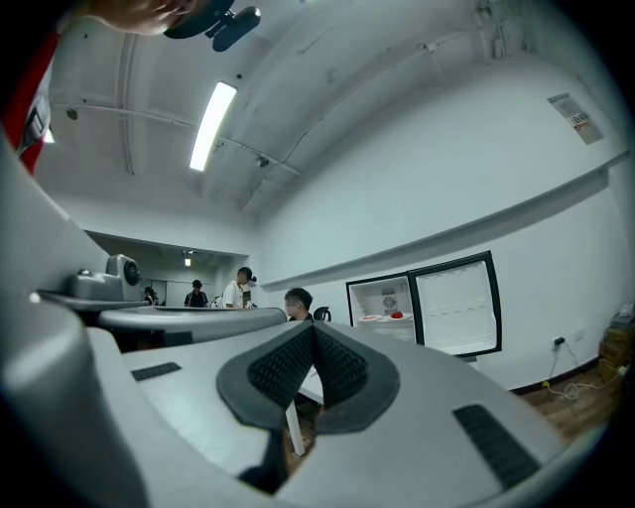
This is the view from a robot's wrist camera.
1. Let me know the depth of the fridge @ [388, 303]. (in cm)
95.9
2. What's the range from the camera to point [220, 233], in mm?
2801
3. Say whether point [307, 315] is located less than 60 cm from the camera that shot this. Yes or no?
No.
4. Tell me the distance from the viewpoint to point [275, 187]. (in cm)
265.3
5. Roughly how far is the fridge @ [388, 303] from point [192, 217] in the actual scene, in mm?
3463
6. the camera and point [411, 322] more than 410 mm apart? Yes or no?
Yes.
